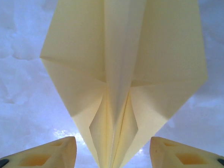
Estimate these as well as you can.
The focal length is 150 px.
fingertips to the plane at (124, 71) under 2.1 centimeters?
no
